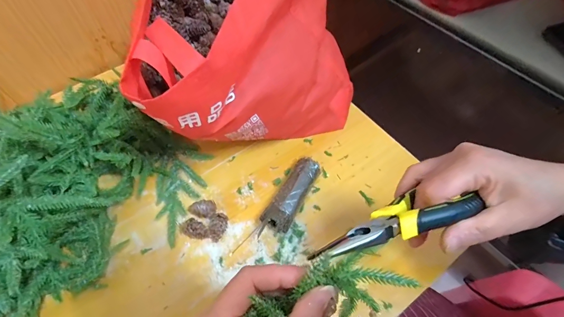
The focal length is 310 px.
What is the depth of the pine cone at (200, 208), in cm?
41.4
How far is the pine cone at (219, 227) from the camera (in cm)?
40.1
